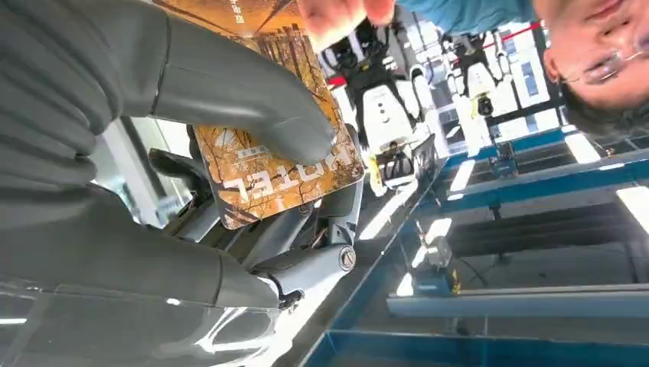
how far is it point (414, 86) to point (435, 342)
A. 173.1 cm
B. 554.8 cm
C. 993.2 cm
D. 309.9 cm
A
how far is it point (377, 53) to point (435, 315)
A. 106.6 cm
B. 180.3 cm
B
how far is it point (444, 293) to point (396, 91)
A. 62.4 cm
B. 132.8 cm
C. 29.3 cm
B
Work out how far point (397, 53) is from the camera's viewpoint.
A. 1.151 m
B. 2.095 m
B
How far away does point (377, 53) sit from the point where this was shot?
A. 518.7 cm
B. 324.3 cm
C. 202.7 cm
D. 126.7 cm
C
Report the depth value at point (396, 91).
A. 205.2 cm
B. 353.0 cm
A
